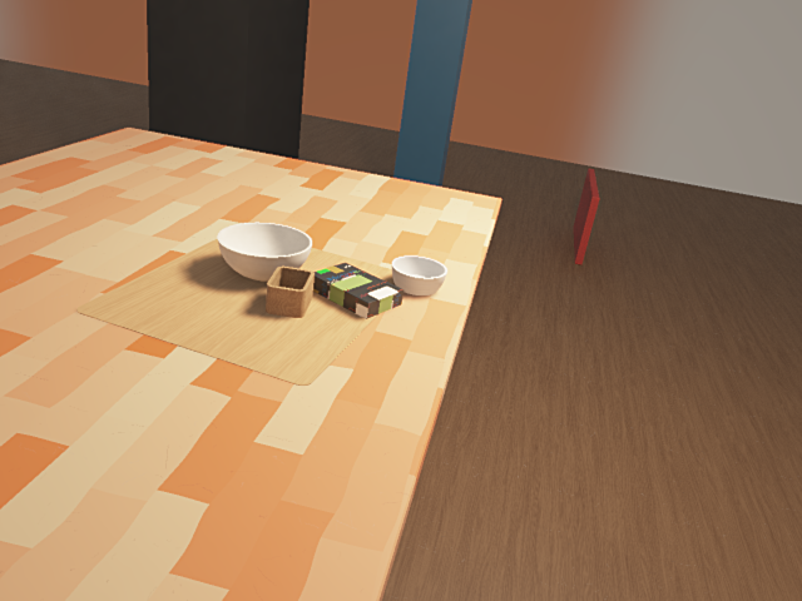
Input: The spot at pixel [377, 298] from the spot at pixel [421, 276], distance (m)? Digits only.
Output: 0.167
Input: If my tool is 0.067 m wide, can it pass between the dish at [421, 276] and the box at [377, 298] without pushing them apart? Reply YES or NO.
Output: NO
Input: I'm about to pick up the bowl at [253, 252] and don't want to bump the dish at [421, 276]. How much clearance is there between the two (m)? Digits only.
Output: 0.128
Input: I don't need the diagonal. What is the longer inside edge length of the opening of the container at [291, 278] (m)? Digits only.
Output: 0.065
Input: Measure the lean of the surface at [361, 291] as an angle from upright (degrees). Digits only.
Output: 89
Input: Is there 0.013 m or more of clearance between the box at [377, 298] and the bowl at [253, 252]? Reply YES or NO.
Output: YES
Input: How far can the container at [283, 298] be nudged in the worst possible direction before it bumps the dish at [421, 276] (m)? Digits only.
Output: 0.136
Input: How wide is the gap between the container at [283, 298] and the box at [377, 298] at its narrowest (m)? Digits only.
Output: 0.015
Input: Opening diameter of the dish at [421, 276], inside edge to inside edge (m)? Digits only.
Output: 0.082
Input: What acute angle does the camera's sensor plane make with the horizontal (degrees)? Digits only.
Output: 65
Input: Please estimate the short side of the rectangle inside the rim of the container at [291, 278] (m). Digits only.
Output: 0.045
